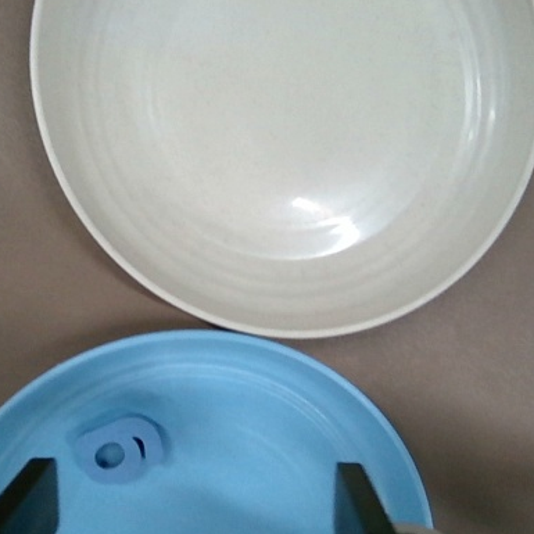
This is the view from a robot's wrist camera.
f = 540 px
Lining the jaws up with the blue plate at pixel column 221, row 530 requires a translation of 6 mm to the right and 43 mm down.
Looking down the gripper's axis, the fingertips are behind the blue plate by 56 mm.
